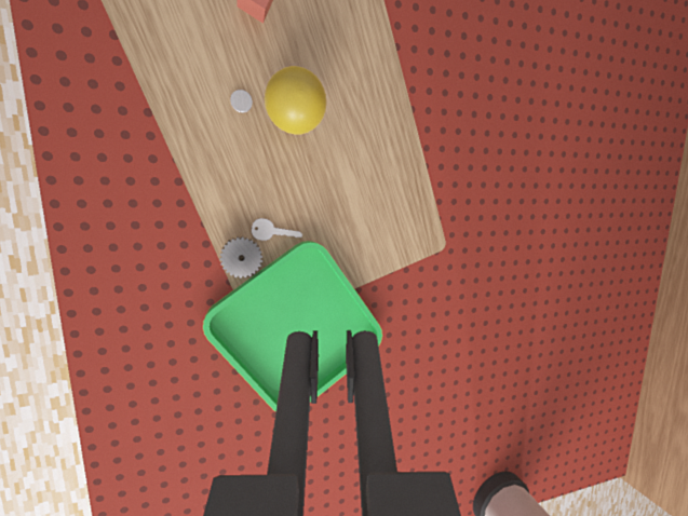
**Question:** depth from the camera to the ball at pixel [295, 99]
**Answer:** About 11.1 inches from the camera.

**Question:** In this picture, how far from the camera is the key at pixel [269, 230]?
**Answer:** I'd say 13.6 inches.

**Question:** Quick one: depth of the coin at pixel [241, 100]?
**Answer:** Its depth is about 12.5 inches.

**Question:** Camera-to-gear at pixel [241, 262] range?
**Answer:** Somewhere near 13.0 inches.

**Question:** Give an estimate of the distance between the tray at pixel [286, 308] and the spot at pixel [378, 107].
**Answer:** Looks like 9.4 inches.

